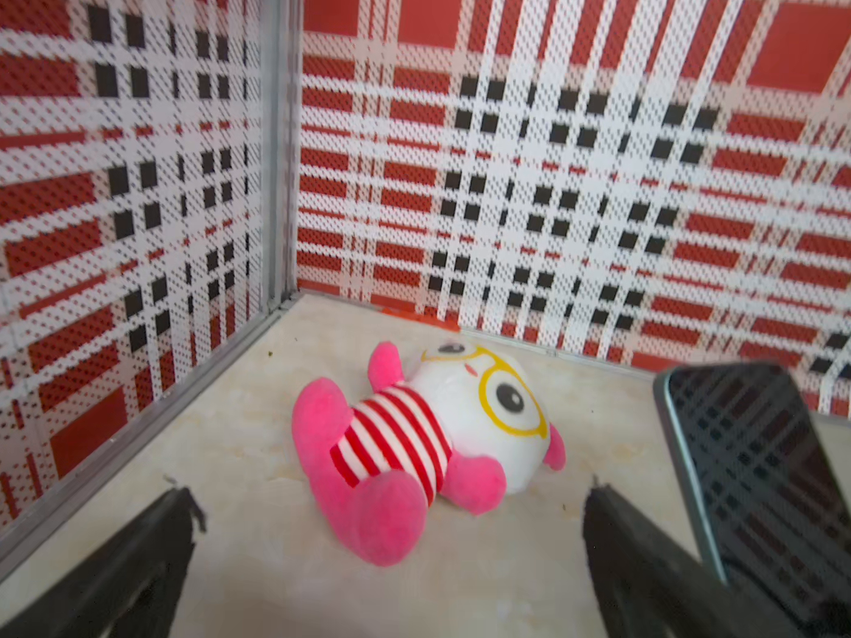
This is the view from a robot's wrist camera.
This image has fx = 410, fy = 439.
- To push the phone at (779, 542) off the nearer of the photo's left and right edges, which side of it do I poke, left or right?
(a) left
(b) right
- a
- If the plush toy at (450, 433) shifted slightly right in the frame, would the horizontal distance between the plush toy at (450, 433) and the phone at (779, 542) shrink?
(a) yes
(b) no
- a
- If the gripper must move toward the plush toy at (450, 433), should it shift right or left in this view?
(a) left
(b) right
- b
